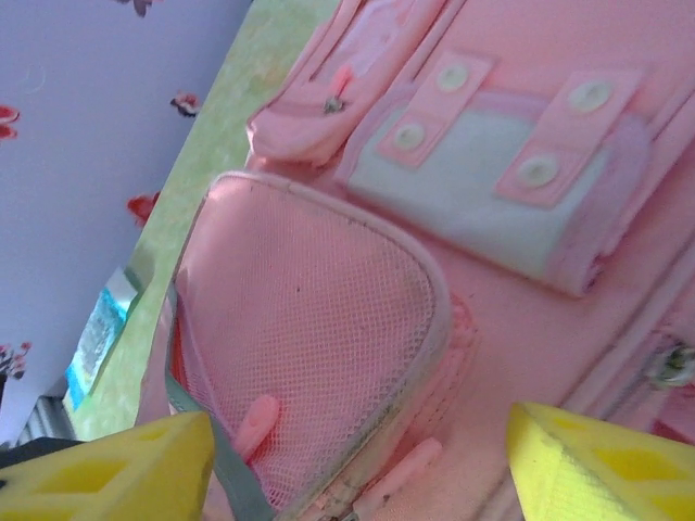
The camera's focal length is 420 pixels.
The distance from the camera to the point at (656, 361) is 128 mm.
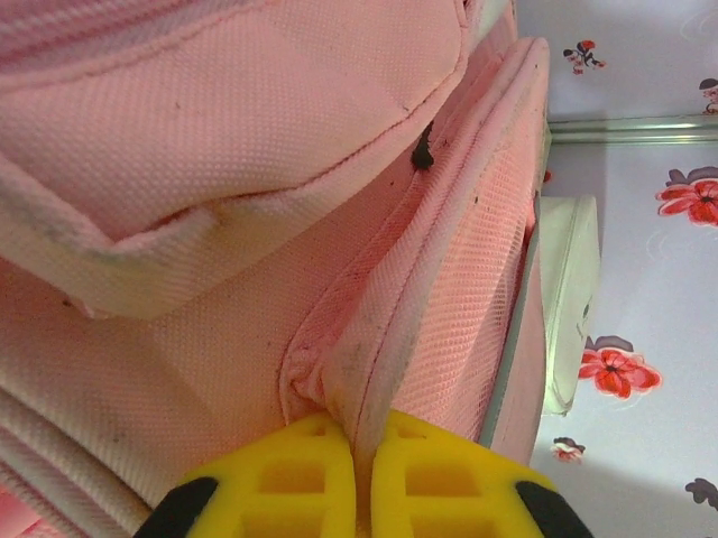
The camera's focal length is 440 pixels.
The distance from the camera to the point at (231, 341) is 91 mm.
